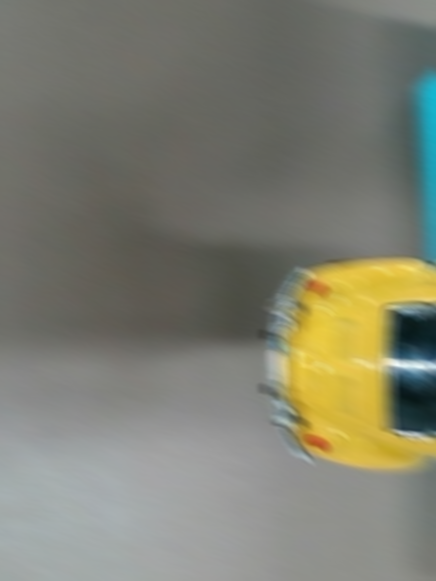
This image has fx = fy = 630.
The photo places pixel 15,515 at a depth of 27.0 cm.
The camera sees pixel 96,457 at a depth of 28.3 cm.
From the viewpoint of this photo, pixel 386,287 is 12.6 cm away.
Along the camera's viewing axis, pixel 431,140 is 35.4 cm out.
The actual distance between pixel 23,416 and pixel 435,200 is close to 24.4 cm.
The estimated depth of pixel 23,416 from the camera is 27.7 cm.
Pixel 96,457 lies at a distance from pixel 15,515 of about 4.0 cm.
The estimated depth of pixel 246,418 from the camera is 30.7 cm.
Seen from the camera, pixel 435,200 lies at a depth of 35.0 cm.
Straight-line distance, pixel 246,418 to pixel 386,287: 19.3 cm.
